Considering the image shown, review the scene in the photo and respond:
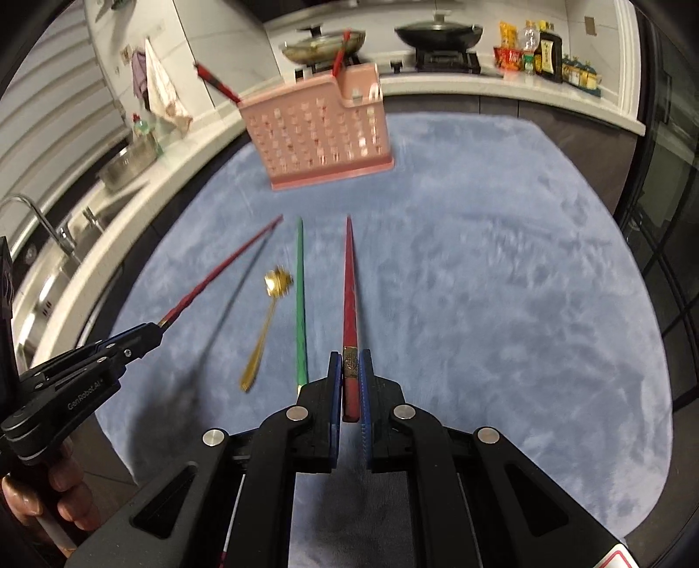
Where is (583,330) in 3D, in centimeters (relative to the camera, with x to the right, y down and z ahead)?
(19.0, 3.0, 16.0)

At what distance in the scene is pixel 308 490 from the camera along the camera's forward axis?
146 millimetres

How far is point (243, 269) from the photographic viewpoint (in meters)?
0.287

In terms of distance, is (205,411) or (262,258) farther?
(262,258)

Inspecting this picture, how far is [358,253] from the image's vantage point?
0.261 m

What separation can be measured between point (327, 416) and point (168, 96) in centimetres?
103.8

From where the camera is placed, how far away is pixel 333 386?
0.094m

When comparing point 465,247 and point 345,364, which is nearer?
point 345,364

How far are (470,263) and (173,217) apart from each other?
1.884 ft

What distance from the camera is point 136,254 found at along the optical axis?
1.296 feet

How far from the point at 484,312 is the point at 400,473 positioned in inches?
5.28

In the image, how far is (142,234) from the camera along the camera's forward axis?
40.4 centimetres

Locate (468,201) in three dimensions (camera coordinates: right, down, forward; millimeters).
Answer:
(133, -104, 274)

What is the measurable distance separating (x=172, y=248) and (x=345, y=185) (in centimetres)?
28.9

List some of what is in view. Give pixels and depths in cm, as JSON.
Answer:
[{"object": "spoon", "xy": [266, 323], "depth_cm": 23.6}, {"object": "green chopstick", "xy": [299, 301], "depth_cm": 24.0}, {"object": "basket", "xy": [323, 135], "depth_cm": 30.5}]

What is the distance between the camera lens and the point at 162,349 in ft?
0.810

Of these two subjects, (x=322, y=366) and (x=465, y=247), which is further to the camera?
(x=465, y=247)

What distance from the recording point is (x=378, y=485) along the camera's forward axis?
0.463 ft
